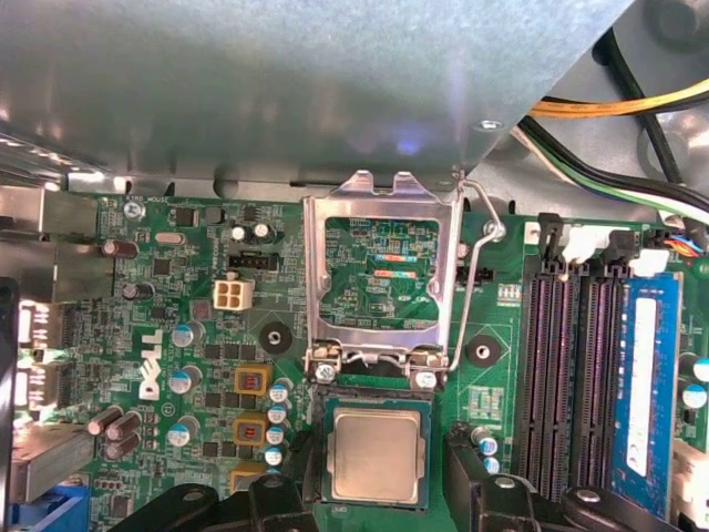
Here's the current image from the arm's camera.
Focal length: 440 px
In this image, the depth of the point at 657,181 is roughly 152 millimetres.
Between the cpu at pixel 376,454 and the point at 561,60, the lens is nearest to the point at 561,60.
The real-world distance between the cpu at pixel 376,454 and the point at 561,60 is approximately 132 millimetres.
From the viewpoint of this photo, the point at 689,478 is 134 millimetres away.
